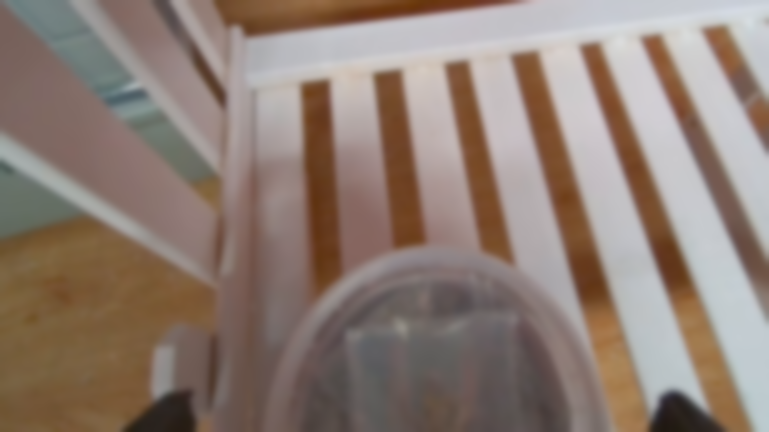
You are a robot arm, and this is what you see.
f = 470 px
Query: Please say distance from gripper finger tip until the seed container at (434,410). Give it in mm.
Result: 4 millimetres
